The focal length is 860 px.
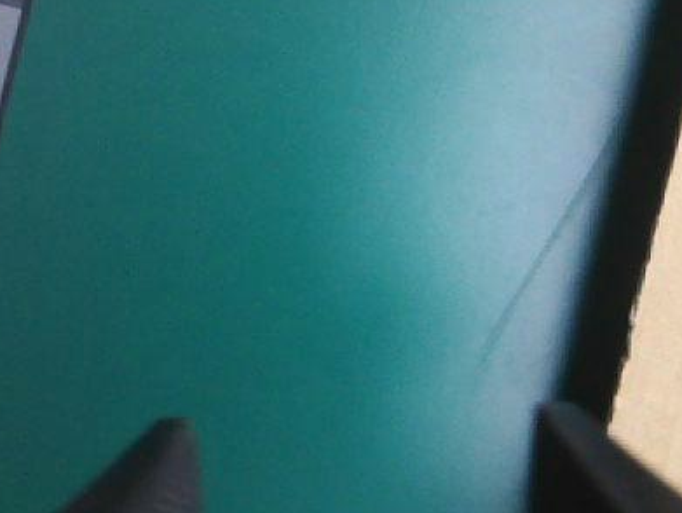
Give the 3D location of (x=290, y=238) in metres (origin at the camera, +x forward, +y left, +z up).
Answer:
(0.251, 0.015, 0.005)

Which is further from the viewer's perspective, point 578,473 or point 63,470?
point 63,470

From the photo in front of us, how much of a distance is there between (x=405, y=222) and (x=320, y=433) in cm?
6.7

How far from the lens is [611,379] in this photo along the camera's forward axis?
25.3 centimetres

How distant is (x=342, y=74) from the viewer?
25.0 centimetres

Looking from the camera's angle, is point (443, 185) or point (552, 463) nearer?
point (552, 463)

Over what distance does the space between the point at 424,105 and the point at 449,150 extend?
1.5cm

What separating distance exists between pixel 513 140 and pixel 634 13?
0.050 metres

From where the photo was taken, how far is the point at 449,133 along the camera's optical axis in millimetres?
249

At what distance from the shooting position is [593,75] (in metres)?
0.249

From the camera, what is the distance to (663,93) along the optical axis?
0.249 metres

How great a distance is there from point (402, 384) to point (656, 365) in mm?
74

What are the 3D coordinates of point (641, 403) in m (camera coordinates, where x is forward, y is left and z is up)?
(0.251, -0.087, -0.043)

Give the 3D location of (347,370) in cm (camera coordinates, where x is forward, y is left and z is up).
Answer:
(25.3, -0.2, -3.4)

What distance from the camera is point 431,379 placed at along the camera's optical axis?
25.4cm

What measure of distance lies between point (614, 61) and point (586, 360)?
3.44 inches

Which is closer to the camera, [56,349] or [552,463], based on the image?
[552,463]

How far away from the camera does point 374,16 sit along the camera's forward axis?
25.0 centimetres

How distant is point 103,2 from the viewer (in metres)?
0.247

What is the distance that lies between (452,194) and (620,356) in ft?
0.221

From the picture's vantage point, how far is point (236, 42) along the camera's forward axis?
0.815 ft
